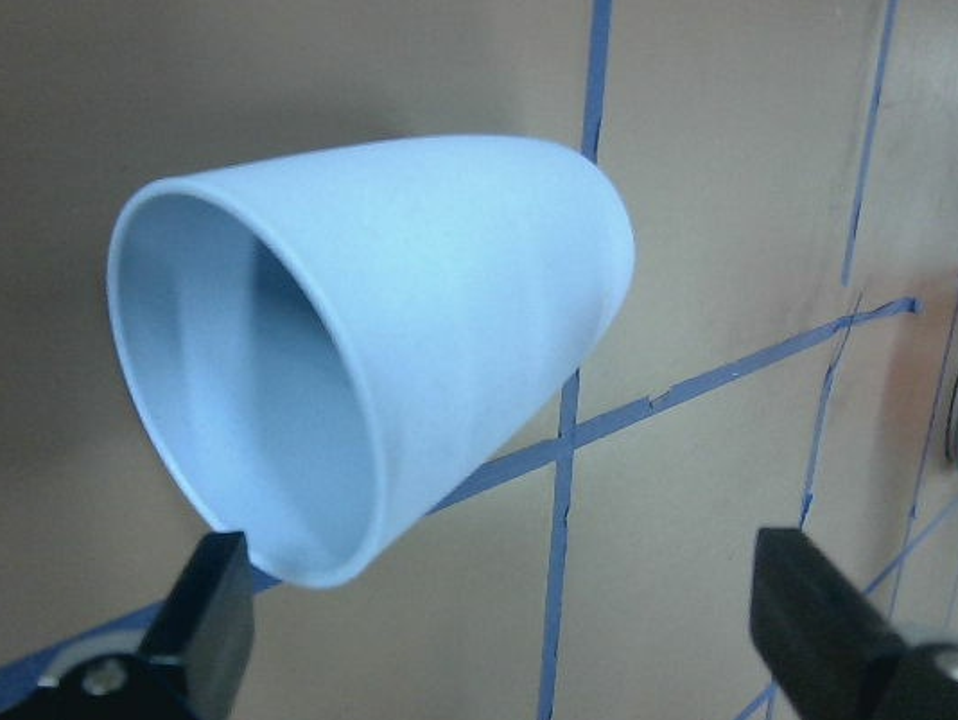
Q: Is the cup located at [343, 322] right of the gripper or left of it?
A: left
